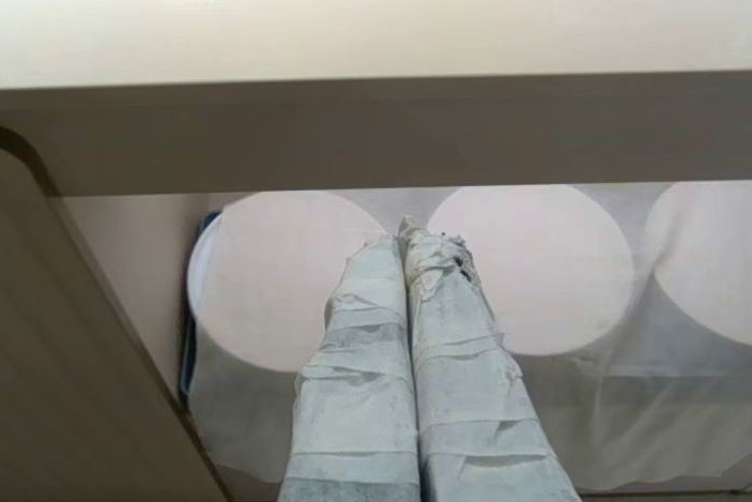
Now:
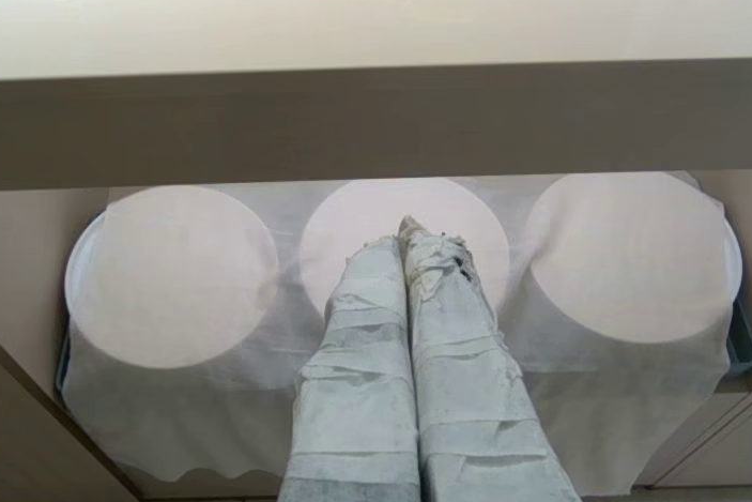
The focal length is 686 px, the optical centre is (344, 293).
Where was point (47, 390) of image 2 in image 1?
[174, 393]
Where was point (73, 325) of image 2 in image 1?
[199, 329]
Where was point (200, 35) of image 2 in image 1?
[460, 39]
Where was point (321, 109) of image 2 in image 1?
[573, 114]
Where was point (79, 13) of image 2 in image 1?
[329, 15]
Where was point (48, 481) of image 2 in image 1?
[147, 484]
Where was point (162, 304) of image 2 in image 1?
[287, 307]
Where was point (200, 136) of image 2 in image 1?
[438, 140]
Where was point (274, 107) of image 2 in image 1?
[528, 112]
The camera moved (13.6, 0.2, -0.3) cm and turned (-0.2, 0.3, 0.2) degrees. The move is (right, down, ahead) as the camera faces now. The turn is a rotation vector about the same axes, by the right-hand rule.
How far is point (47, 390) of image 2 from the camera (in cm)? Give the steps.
In image 1: (174, 393)
Lens distortion: small
Without the rotation = (174, 393) rotated by (0.2, -0.3, -0.2) degrees = (171, 391)
Shift in x = 171 - 47 = 124 px
Pixels from centre = 171 - 344 = -173 px
Depth = (focal length * move right - pixels from centre * move ahead) / shift = (686 * 13.6 - (-173) * (-0.3)) / 124 = (9329.6 - 51.9) / 124 = 9277.7 / 124 = 74.8 cm
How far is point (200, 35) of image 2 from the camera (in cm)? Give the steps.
In image 1: (460, 39)
Lens distortion: small
Without the rotation = (460, 39) rotated by (0.2, -0.3, -0.2) degrees = (456, 36)
Shift in x = 456 - 200 = 256 px
Pixels from centre = 456 - 344 = 112 px
Depth = (focal length * move right - pixels from centre * move ahead) / shift = (686 * 13.6 - 112 * (-0.3)) / 256 = (9329.6 - (-33.6)) / 256 = 9363.2 / 256 = 36.6 cm
